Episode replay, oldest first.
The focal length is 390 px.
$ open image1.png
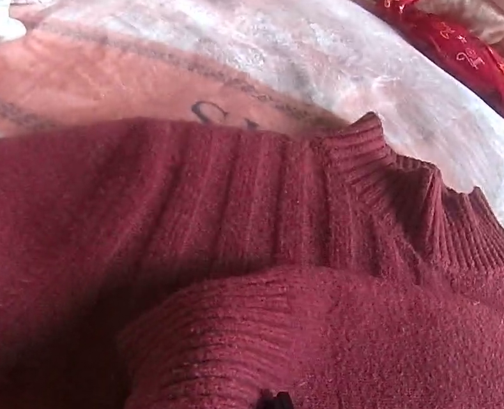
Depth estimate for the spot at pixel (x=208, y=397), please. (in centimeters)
9.3 centimetres
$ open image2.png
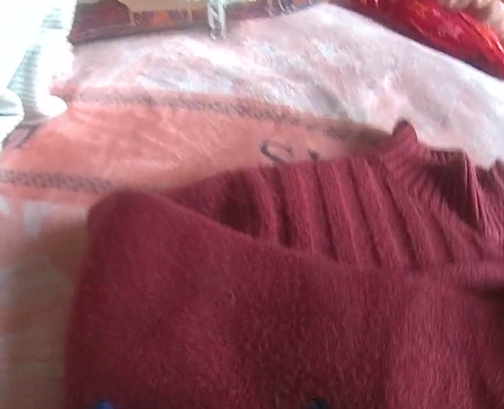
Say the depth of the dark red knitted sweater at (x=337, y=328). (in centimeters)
15.7 centimetres
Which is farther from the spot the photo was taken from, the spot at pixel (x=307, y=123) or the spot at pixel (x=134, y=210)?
The spot at pixel (x=307, y=123)
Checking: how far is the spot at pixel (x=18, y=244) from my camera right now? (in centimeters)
20.4 centimetres
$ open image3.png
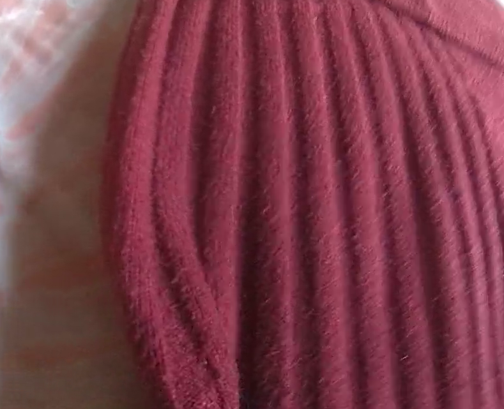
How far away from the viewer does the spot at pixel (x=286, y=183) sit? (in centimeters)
17.0 centimetres
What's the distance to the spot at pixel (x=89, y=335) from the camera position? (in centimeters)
12.2 centimetres
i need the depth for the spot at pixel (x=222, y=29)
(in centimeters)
20.3 centimetres
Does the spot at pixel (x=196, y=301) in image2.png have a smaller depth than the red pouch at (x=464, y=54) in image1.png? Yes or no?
Yes
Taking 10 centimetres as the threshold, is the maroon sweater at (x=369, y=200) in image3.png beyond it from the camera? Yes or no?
Yes
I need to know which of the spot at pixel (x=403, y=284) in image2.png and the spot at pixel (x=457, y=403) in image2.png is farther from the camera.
The spot at pixel (x=403, y=284) in image2.png
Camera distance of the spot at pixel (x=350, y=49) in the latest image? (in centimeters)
23.2 centimetres
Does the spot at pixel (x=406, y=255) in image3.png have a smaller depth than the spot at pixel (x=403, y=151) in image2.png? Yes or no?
Yes
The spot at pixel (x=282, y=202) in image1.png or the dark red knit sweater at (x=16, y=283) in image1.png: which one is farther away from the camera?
The spot at pixel (x=282, y=202) in image1.png
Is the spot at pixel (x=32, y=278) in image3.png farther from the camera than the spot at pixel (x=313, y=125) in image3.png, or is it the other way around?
The spot at pixel (x=313, y=125) in image3.png
